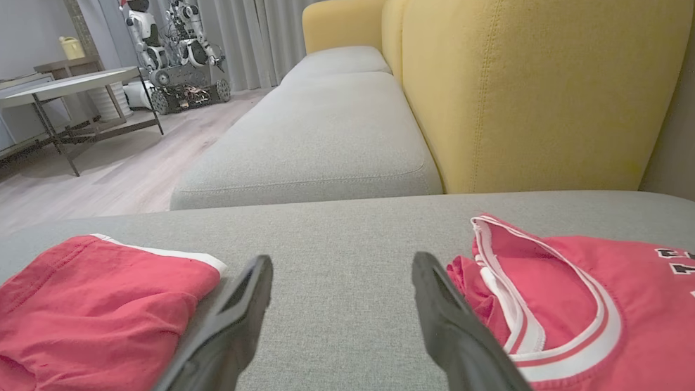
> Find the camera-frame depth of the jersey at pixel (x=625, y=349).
around 204mm
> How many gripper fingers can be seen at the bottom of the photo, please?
There are two gripper fingers.
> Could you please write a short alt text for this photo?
Gripper above red clothing on a grey and yellow sofa
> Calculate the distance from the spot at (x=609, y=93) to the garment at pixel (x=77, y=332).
around 678mm
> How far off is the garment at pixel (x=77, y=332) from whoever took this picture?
around 225mm
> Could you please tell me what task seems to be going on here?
Picking up or tidying clothes
